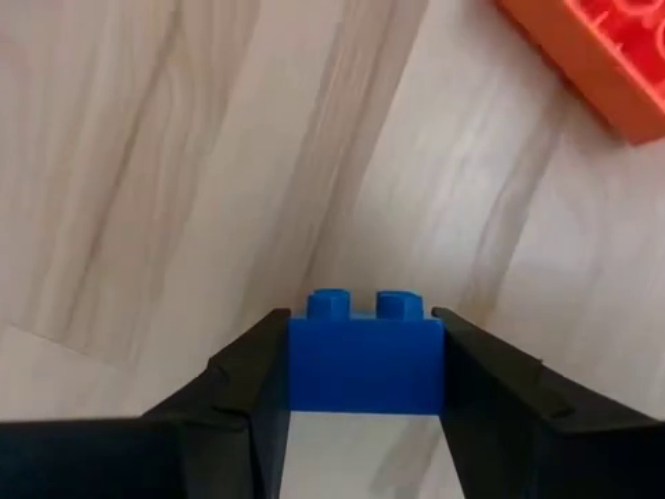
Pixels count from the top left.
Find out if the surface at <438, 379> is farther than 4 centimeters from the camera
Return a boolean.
True
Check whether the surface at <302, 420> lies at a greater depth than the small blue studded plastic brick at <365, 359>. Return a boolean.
True
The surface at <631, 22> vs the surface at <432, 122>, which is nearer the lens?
surface at <631, 22>
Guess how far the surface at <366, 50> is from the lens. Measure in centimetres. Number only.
13.1
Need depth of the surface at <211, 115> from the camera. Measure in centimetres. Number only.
13.6
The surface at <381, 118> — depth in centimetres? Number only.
13.1
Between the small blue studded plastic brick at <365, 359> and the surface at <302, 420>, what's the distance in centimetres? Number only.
5.7
